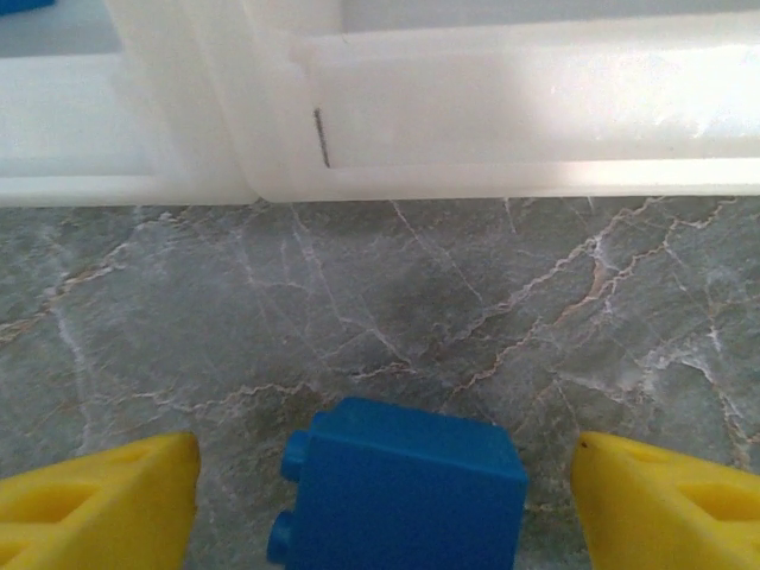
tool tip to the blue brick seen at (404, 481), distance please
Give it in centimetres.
1.5 centimetres

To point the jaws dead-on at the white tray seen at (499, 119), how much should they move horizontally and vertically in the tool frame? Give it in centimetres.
1.7 centimetres right, 6.4 centimetres up

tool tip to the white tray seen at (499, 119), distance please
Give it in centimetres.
6.6 centimetres

